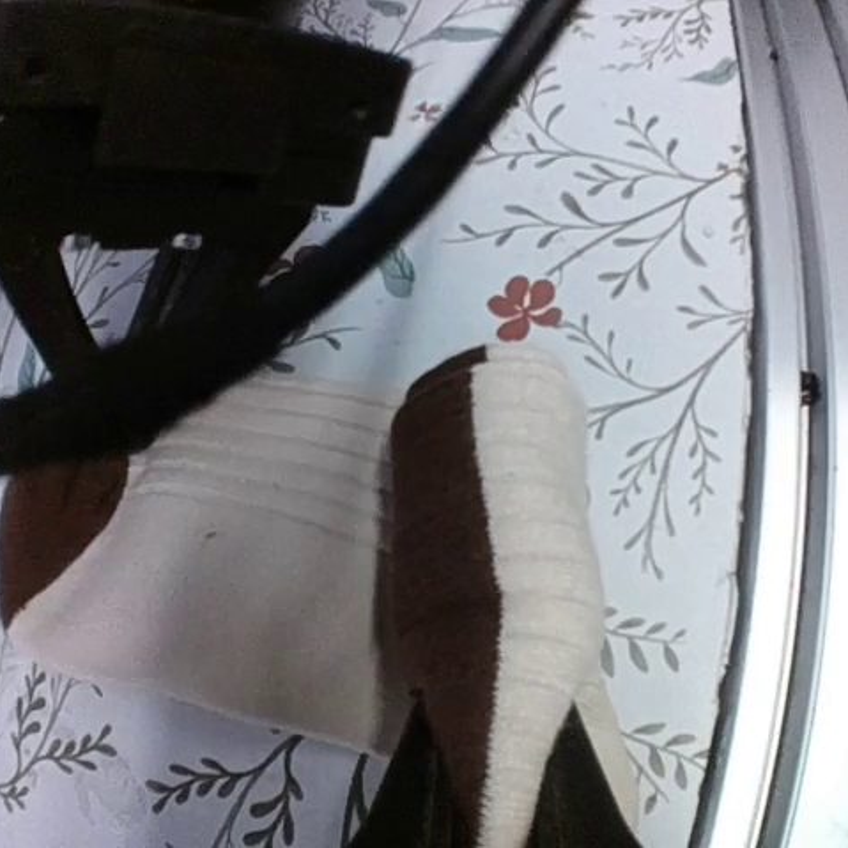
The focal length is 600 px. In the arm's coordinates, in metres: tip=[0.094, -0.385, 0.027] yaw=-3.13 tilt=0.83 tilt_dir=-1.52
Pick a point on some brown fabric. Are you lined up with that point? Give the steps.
Brown fabric: at (57, 510)
Going straight down, the gripper lands at: (500, 707)
Offset right in the image ≈ -0.114 m
Offset up in the image ≈ 0.037 m
Image right, in the arm's axes = (cos(yaw), sin(yaw)) = (cos(-3.13), sin(-3.13)) = (-1.000, -0.012)
Image up, in the arm's axes = (-sin(yaw), cos(yaw)) = (0.012, -1.000)
Move = offset right × image right + offset up × image up = -0.114 × (-1.000, -0.012) + 0.037 × (0.012, -1.000) = (0.114, -0.036) m
New position = tip + move = (0.094, -0.385) + (0.114, -0.036) = (0.208, -0.421) m
Length of the move = √(0.114² + (-0.036)²) = 0.120 m
Lined up (within 0.02 m)? 0.120 ≥ 0.02, so no
